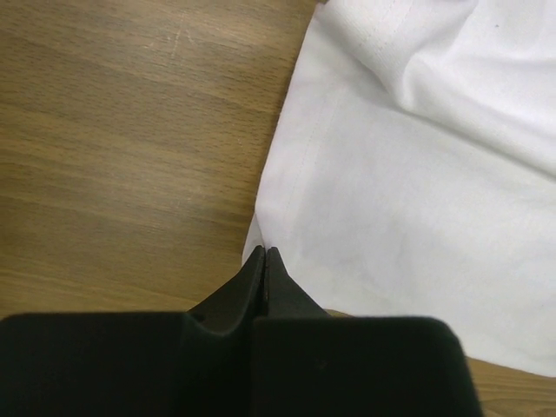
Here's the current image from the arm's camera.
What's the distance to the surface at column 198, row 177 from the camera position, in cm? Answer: 16.0 cm.
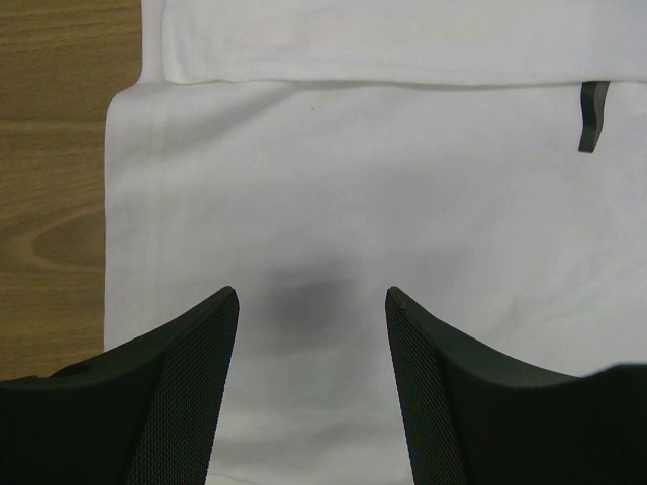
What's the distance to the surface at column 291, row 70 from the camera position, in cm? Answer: 17.4 cm.
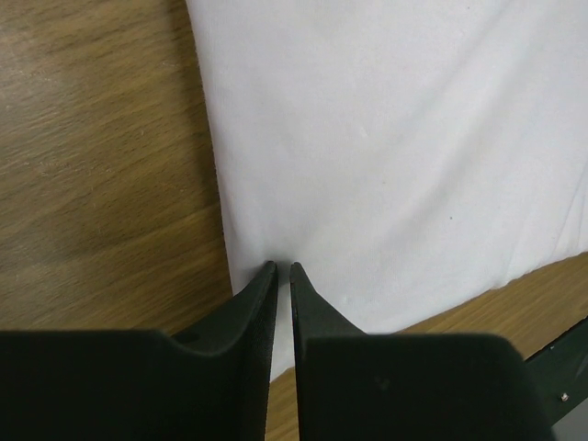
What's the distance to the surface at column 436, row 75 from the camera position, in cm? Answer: 13.7 cm.
